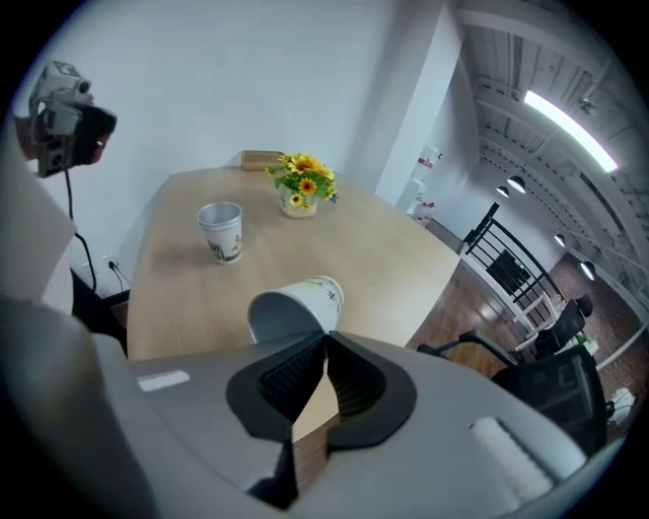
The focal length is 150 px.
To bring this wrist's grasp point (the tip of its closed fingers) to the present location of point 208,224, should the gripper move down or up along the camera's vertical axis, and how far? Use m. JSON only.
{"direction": "up", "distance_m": 0.102}

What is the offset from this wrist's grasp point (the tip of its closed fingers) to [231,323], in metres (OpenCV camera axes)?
(-0.131, 0.046, 0.089)

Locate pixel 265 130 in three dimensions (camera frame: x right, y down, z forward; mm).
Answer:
(-314, -663, 637)

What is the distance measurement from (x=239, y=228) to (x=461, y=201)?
196.67 inches

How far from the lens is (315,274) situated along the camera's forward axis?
0.304 m

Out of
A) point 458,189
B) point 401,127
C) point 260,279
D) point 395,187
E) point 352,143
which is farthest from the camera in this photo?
point 458,189

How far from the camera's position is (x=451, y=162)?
221.8 cm

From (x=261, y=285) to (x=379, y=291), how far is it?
0.237m

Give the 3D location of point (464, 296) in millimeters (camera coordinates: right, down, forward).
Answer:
(1917, 547, 1635)

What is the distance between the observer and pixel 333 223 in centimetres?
46.2

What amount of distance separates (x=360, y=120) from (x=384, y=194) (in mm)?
634

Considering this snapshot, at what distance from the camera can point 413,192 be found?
150.8 centimetres

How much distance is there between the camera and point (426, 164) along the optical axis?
1.357m

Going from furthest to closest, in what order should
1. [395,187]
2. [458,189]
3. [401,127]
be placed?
1. [458,189]
2. [395,187]
3. [401,127]

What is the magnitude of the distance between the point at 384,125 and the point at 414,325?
1276 mm

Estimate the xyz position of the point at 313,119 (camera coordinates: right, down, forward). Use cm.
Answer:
(-6.7, -81.3, 72.3)

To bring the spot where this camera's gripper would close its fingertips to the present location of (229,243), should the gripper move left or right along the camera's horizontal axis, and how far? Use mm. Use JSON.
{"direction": "left", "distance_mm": 156}

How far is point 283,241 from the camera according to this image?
349mm

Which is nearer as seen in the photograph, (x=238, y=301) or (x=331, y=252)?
(x=238, y=301)

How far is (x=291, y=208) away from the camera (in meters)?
0.406

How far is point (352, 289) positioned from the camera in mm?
298

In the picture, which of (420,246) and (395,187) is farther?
(395,187)

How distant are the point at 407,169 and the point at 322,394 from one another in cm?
159.2

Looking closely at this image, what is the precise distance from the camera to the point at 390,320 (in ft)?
0.870

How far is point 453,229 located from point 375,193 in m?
4.025

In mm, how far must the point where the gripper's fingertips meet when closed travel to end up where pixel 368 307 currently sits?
196
